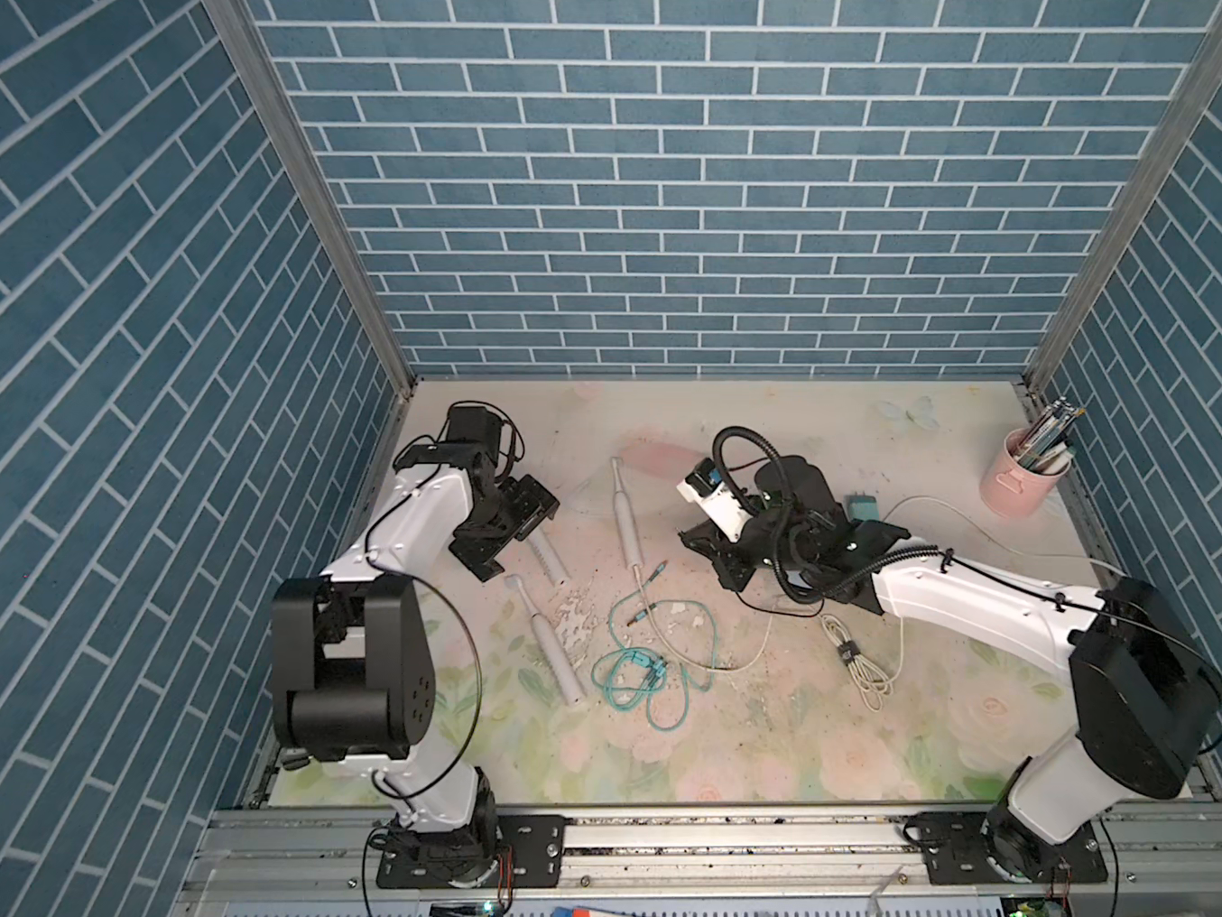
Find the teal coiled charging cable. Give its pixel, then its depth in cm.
(623, 673), 88.8 cm
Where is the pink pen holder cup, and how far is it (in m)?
(1007, 489), 1.002 m
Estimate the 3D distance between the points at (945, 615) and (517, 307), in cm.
86.2
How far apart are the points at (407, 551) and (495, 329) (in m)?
0.737
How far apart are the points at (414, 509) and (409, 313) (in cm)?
70.1
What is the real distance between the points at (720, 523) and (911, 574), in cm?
22.7
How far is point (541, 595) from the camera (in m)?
0.954
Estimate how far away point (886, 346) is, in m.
1.222
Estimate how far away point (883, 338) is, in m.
1.211
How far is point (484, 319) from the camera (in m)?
1.171
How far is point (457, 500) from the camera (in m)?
0.629
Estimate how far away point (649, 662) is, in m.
0.889
